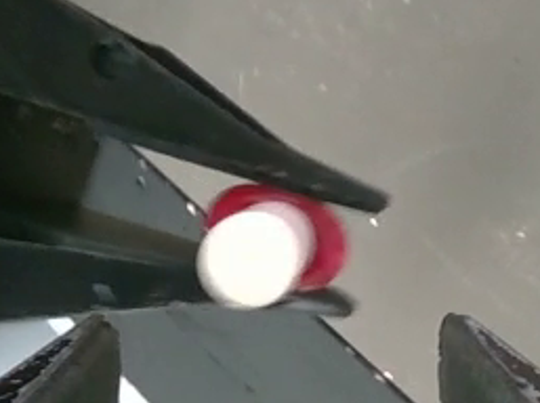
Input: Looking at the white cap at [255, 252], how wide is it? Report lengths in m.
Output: 0.025
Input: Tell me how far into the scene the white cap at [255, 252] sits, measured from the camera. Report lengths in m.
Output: 0.166
